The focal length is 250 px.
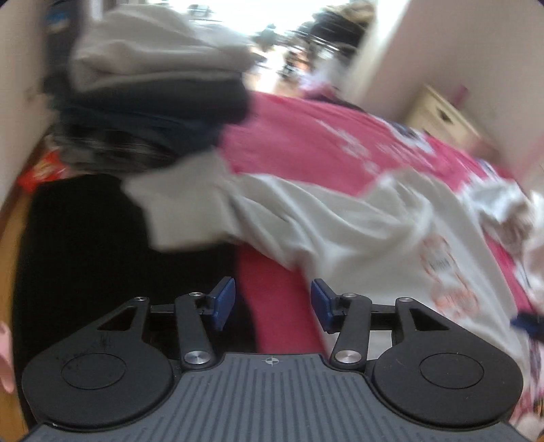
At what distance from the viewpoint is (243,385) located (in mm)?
54

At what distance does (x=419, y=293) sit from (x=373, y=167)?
288 millimetres

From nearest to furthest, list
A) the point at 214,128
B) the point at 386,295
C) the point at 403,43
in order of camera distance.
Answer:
the point at 214,128 → the point at 386,295 → the point at 403,43

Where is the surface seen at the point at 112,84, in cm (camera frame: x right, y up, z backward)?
(-17.0, 14.7, -20.1)

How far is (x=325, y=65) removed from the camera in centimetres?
161.3

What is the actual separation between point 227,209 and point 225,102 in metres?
0.11

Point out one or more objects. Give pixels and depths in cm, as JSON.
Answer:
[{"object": "black garment", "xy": [85, 244], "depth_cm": 18.6}, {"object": "cream sweatshirt", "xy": [357, 231], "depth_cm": 34.4}, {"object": "pink blanket", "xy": [306, 146], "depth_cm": 48.6}]

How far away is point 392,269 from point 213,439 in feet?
1.22

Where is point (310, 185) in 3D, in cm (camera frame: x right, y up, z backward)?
(5.7, 6.0, -39.0)

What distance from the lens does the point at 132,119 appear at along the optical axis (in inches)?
8.89

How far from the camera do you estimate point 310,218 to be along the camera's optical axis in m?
0.33

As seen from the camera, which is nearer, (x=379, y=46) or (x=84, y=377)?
(x=84, y=377)

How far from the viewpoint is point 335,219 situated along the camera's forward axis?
340 millimetres

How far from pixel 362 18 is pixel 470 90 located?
958 mm

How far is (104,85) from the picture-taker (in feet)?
0.65

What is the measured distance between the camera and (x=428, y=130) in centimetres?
137.9

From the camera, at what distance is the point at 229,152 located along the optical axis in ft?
1.36

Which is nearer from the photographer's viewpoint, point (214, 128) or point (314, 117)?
point (214, 128)
